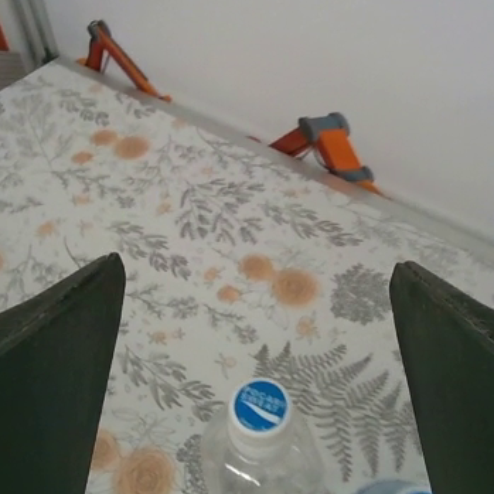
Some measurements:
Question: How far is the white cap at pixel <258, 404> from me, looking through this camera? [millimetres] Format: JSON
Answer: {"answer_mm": 256}

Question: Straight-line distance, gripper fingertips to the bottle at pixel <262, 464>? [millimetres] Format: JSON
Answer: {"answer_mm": 159}

